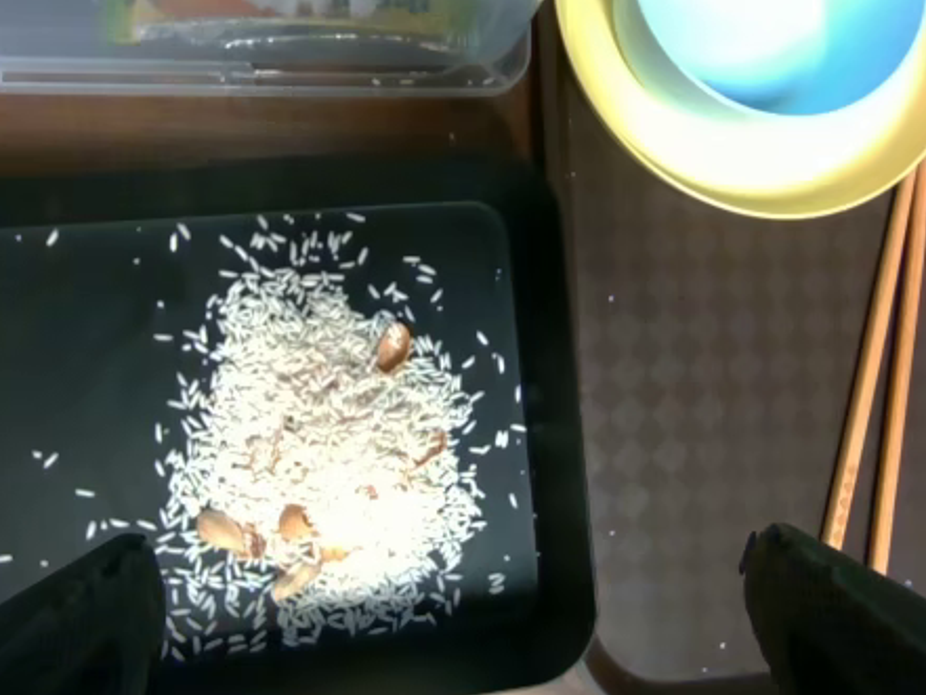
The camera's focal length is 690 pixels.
How far forward must the end effector still travel before its fingertips draw level with the yellow plate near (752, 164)? It's 221mm.
Along the tool's pointing axis, how far past the tip is the blue bowl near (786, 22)? The blue bowl is 257mm ahead.
The blue bowl: lateral and vertical shift needed to align the TCP? Jog 149mm to the right and 61mm up.
Which way is the yellow plate, left or right of the gripper jaws? Going by the photo, right.
Tell me whether the yellow plate is above or below the gripper axis in the wrist view, and how far. Roughly 6mm up.
